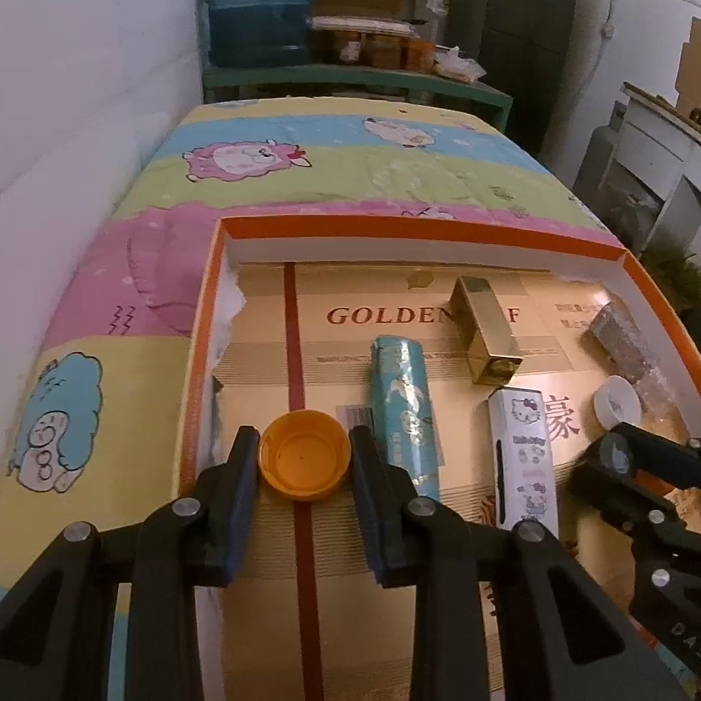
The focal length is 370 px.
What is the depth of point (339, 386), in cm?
14.8
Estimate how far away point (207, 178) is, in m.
0.284
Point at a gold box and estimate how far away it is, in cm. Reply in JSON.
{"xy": [483, 337], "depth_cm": 14.6}
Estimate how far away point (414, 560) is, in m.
0.064
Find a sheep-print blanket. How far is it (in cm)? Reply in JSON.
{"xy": [310, 164], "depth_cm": 30.2}
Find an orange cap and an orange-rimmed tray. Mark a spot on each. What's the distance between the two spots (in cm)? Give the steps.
Orange cap: pixel (304, 457), depth ≈ 11.9 cm
Orange-rimmed tray: pixel (430, 227), depth ≈ 19.0 cm
Gap across the image ≈ 12.4 cm
Depth gap = 19.0 − 11.9 = 7.1 cm
Distance = √(gap across the image² + depth gap²) = √(12.4² + 7.1²) = 14.3 cm
